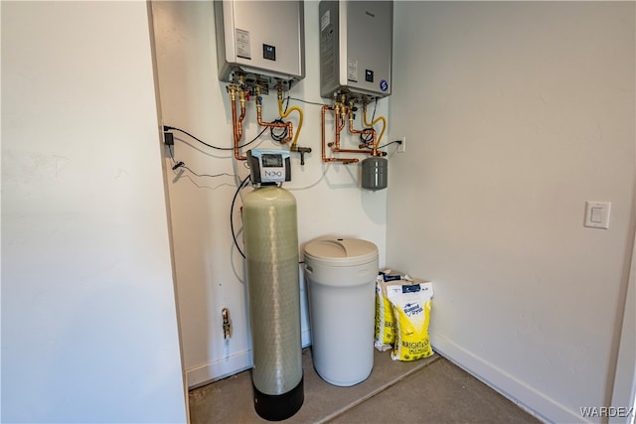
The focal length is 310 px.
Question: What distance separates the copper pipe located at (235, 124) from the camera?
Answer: 6.1 ft.

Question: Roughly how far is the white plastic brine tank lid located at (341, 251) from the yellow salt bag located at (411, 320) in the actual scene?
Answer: My estimate is 2.5 ft.

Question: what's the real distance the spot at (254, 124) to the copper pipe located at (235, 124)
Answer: Just about 0.6 ft.

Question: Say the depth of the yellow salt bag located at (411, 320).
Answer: Somewhere near 7.0 ft.

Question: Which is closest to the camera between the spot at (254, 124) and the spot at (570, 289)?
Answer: Should be the spot at (570, 289).

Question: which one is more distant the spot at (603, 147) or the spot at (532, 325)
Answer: Probably the spot at (532, 325).

